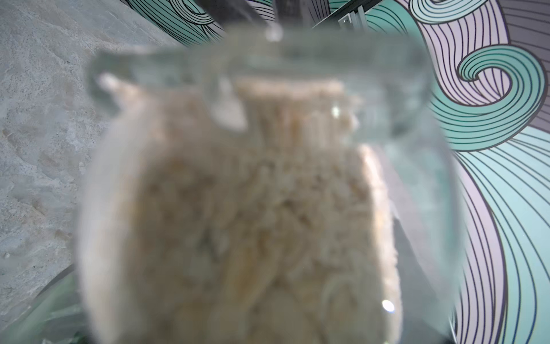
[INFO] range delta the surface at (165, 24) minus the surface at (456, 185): 0.16 m
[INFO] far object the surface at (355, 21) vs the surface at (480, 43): The surface at (355, 21)
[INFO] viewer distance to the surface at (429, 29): 0.41 m
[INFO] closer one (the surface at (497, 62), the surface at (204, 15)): The surface at (497, 62)
